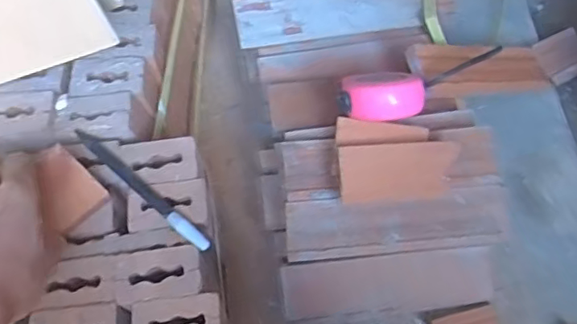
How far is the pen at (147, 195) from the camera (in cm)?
47.1
